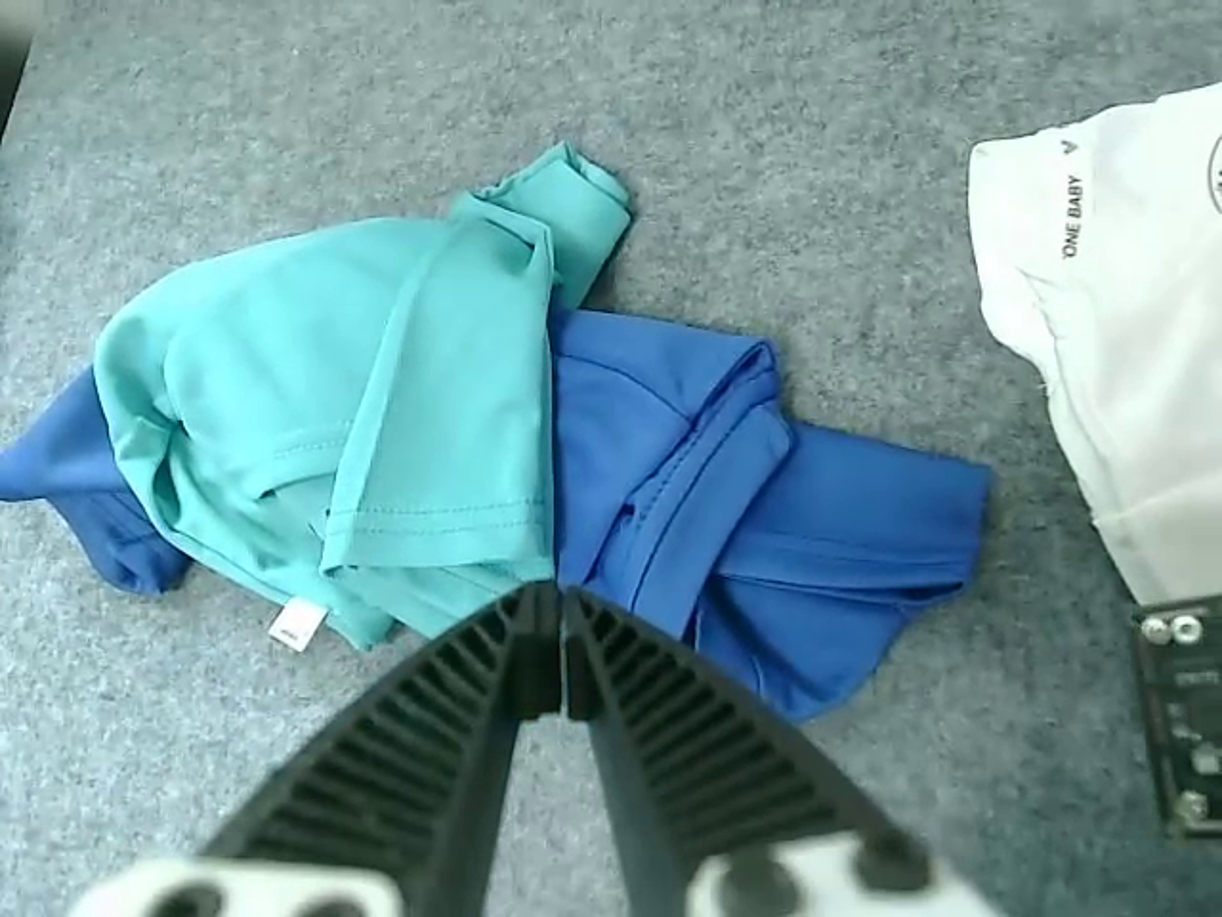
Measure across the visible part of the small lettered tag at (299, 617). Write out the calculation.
Physical size ≈ 1.6 cm
Endpoints: (284, 644), (309, 601)
Size in the image = √((309 − 284)² + (644 − 601)²) = 50 px
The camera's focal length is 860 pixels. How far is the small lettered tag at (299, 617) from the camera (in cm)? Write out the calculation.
Distance = focal length × physical size ÷ size in the image = 860 × 1.6 ÷ 50 = 27.5 cm
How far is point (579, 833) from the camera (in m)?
0.27
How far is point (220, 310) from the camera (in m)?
0.30
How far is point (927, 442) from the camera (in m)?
0.27
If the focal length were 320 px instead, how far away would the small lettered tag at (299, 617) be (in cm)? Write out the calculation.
Distance = focal length × physical size ÷ size in the image = 320 × 1.6 ÷ 50 = 10.2 cm
